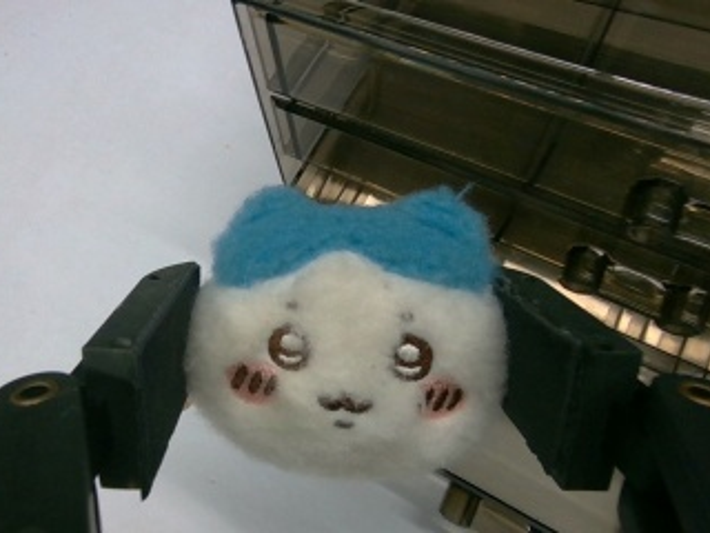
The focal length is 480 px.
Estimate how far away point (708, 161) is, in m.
0.091
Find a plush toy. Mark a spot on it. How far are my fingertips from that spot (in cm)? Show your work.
Where the fingertips would meet: pixel (334, 294), depth: about 11.2 cm
Plush toy: pixel (345, 354), depth: about 6.6 cm
Ahead = object depth - fingertip depth = 6.6 - 11.2 = -4.6 cm
Right of the fingertips: about -0.2 cm
Down from the fingertips: about 0.6 cm
Distance = sqrt(ahead^2 + right^2 + down^2) = sqrt((-4.6)^2 + (-0.2)^2 + 0.6^2) = 4.6 cm
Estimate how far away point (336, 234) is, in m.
0.069
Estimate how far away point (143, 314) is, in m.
0.071
